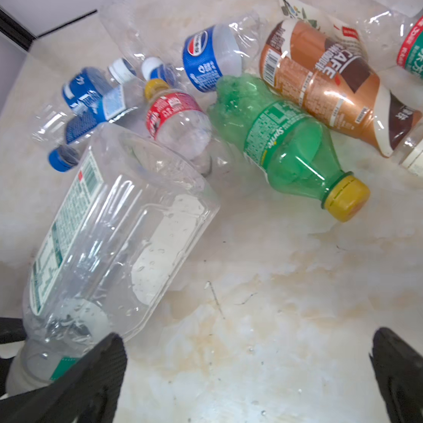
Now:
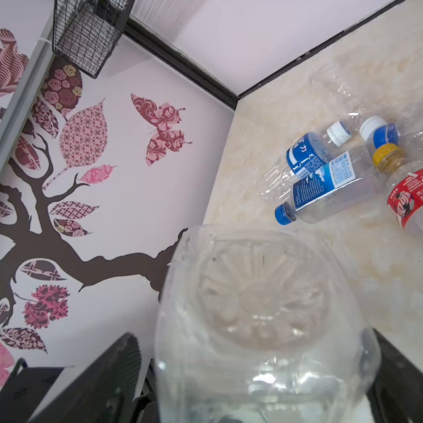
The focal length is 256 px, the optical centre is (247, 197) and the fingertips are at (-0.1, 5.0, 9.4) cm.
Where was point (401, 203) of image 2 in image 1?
[152, 123]
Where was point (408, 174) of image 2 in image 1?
[160, 97]
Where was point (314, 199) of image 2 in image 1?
[85, 132]
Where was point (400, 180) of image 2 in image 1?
[153, 103]
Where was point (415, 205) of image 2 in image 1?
[160, 122]
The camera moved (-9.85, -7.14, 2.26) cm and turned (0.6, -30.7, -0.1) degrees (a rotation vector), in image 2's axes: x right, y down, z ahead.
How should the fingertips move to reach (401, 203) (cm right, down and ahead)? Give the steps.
Match in image 1: (152, 123)
Lens distortion: small
With the camera's turn undone = (152, 123) rotated by (-0.6, 30.7, 0.1) degrees = (294, 129)
Shift in x = 294 - 401 = -107 px
Pixels from centre = 294 - 247 = 47 px
Depth = (focal length * move right - pixels from centre * move ahead) / shift = (256 * (-9.85) - 47 * 2.26) / (-107) = (-2521.6 - 106.22) / (-107) = -2627.82 / (-107) = 24.6 cm
Right of the camera = (x - centre x) * depth / focal length = (401 - 247) * 24.6 / 256 = 14.8 cm
Down from the camera = (y - centre y) * depth / focal length = (203 - 197) * 24.6 / 256 = 0.6 cm
Offset = (right, down, depth) - fingertips = (14.8, 0.6, 24.6) - (-0.1, 5.0, 9.4) = (14.9, -4.4, 15.2) cm
If I closed now, would that point be between the fingertips? no
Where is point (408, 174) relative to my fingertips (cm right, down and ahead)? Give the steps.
Match in image 1: (160, 97)
Lens distortion: small
With the camera's turn undone = (160, 97) rotated by (-0.6, 30.7, 0.1) degrees = (301, 103)
Shift in x = 301 - 408 = -107 px
Pixels from centre = 301 - 247 = 54 px
Depth = (focal length * move right - pixels from centre * move ahead) / shift = (256 * (-9.85) - 54 * 2.26) / (-107) = (-2521.6 - 122.04) / (-107) = -2643.64 / (-107) = 24.7 cm
Right of the camera = (x - centre x) * depth / focal length = (408 - 247) * 24.7 / 256 = 15.5 cm
Down from the camera = (y - centre y) * depth / focal length = (174 - 197) * 24.7 / 256 = -2.2 cm
Offset = (right, down, depth) - fingertips = (15.5, -2.2, 24.7) - (-0.1, 5.0, 9.4) = (15.6, -7.2, 15.3) cm
If I closed now, would that point be between the fingertips? no
